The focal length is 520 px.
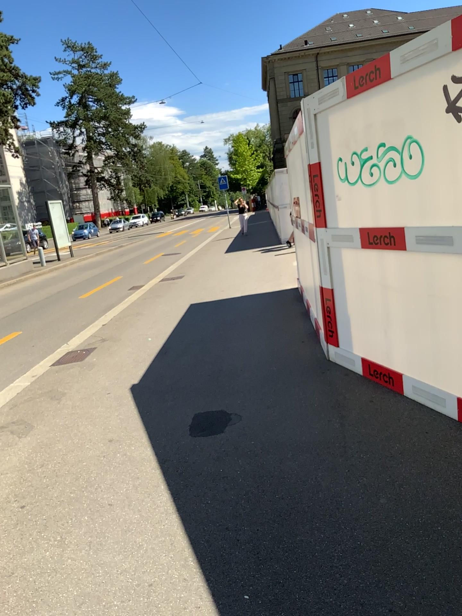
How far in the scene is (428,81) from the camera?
269 centimetres

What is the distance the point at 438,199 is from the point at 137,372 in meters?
3.22

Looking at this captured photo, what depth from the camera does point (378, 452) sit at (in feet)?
9.16

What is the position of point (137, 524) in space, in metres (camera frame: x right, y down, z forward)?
(-0.45, 1.05, 2.48)

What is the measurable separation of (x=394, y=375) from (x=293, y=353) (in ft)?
4.31

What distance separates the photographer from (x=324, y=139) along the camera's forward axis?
3.85 meters

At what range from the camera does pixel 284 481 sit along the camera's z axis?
2658 mm

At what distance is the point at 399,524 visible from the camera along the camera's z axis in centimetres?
219

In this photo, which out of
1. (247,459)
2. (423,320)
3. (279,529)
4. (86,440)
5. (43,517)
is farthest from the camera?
(86,440)

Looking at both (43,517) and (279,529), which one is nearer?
(279,529)

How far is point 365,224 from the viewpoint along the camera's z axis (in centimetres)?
351

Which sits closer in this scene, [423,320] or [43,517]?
[43,517]

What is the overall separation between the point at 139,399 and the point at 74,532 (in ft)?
5.49

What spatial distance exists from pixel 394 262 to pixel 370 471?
1384 mm

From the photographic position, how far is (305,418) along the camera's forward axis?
336cm

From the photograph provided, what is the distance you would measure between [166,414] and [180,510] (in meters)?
1.27

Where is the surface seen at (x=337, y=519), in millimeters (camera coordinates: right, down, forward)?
(464, 944, 2283)

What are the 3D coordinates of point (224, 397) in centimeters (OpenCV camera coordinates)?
(-6, 69, 394)

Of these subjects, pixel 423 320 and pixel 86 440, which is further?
pixel 86 440

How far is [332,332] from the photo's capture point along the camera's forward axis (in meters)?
4.43

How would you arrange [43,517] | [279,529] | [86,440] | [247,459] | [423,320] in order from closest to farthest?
[279,529], [43,517], [247,459], [423,320], [86,440]

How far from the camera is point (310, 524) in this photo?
228cm

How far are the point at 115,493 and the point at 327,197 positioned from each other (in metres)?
2.61
